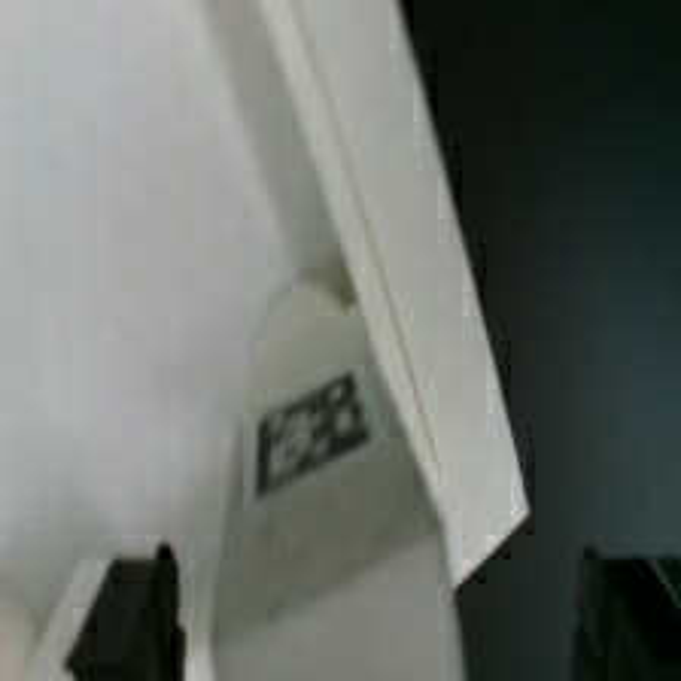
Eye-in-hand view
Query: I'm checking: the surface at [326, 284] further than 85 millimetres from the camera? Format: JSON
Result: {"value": true}
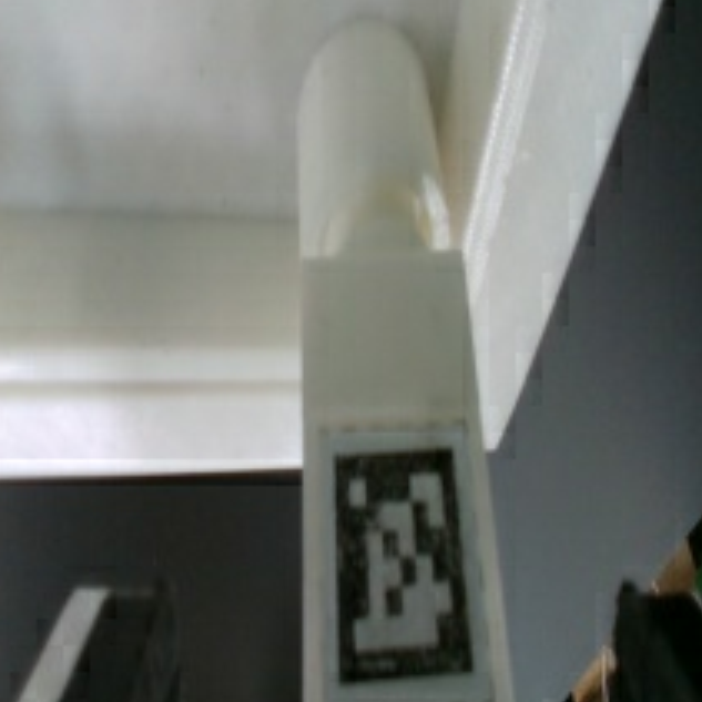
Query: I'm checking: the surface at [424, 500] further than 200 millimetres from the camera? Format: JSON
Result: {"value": false}
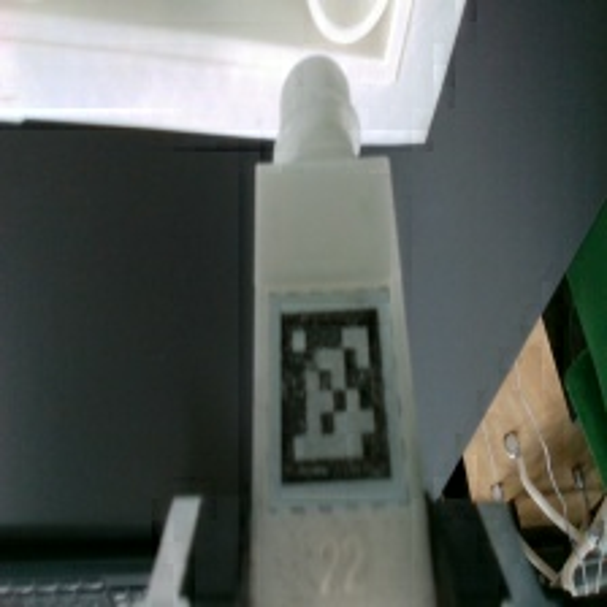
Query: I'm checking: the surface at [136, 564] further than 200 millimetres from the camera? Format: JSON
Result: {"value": true}
